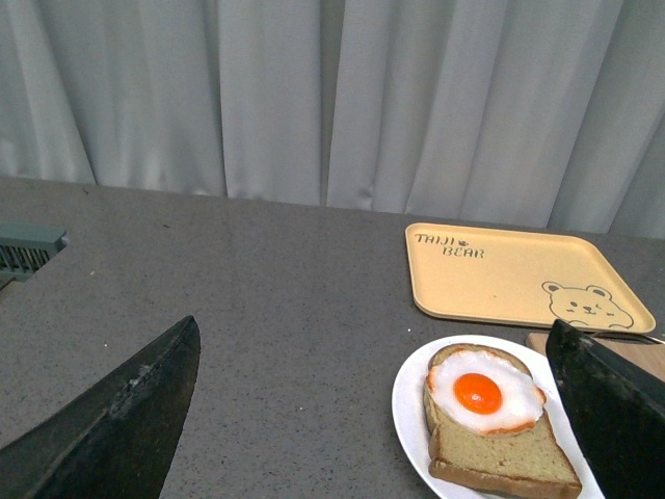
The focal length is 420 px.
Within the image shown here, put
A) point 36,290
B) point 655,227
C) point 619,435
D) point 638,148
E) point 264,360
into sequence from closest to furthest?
point 619,435 → point 264,360 → point 36,290 → point 638,148 → point 655,227

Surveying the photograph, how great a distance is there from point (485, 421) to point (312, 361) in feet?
0.599

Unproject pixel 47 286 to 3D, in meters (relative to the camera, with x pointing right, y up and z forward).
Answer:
(-0.370, -0.040, 0.534)

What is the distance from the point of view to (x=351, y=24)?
1.899ft

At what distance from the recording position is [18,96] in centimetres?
70.2

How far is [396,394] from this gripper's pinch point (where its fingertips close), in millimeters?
313

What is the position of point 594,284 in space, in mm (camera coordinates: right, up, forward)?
(385, -42, 602)

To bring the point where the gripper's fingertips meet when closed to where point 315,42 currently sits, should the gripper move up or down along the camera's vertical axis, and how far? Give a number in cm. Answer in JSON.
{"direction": "up", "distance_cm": 33.2}

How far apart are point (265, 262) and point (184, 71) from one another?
32.8 cm

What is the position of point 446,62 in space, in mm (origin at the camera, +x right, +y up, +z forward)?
(164, 276, 592)

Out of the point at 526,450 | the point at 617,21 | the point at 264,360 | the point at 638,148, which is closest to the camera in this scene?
the point at 526,450

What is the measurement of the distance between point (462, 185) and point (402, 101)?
17.6cm

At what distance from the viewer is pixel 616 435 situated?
0.252 ft

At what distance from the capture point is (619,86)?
0.613 meters

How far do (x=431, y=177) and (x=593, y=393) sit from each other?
0.647 meters

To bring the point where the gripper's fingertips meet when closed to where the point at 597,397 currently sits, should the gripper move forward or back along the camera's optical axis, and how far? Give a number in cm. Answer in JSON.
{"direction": "back", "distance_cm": 2.1}

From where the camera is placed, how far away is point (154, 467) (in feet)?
0.257

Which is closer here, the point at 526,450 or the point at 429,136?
the point at 526,450

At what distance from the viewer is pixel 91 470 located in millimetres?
61

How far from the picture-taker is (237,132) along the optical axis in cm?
69.8

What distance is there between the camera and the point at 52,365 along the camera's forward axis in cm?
42.5

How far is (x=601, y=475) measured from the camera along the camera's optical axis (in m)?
0.081

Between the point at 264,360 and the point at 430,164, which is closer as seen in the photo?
the point at 264,360

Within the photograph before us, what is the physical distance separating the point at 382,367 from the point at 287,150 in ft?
1.371

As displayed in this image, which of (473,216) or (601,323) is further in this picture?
(473,216)

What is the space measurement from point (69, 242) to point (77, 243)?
14 mm

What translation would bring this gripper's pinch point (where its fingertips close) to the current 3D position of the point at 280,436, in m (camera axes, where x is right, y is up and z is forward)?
(-0.057, -0.143, 0.269)
